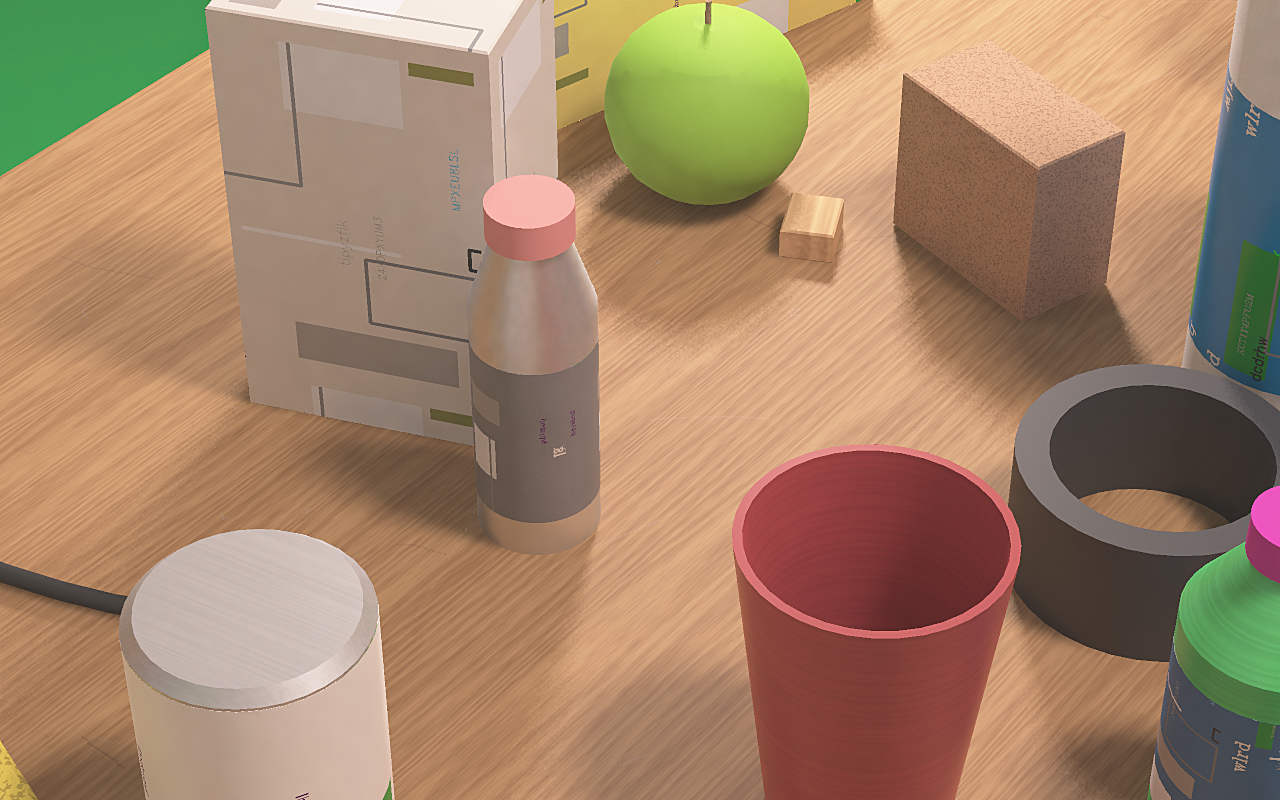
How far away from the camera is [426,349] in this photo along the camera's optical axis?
1.011 m

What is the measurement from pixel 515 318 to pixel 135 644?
0.189 meters

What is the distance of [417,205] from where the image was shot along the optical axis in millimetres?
971

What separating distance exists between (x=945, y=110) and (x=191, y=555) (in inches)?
15.19

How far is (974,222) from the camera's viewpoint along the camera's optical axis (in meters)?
1.091

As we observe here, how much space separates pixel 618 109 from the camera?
3.671ft

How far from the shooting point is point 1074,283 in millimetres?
1096

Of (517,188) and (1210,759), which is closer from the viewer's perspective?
(1210,759)

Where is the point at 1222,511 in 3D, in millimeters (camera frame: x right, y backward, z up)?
(206, -1003, -39)

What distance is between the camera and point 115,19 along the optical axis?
2.604 m

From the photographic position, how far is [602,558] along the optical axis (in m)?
0.988

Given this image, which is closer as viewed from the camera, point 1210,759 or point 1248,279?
point 1210,759

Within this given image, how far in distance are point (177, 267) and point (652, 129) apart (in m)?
0.195

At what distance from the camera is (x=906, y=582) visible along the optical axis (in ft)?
2.899

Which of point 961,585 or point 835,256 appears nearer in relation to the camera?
point 961,585

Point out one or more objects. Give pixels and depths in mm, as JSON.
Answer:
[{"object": "box", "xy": [372, 190], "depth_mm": 973}]

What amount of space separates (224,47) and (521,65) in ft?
0.327

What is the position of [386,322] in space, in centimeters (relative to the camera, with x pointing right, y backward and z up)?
(-9.0, -100.8, 2.8)
